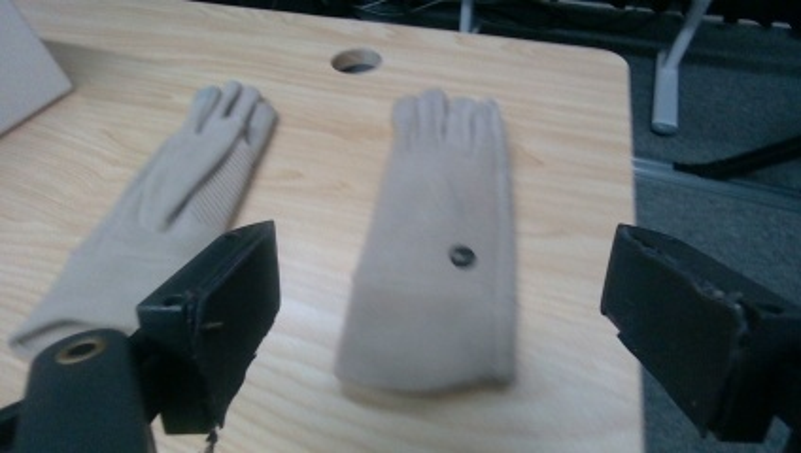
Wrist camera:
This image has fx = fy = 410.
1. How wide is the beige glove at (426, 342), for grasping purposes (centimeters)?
8.7 centimetres
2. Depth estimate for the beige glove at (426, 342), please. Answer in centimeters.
20.0 centimetres
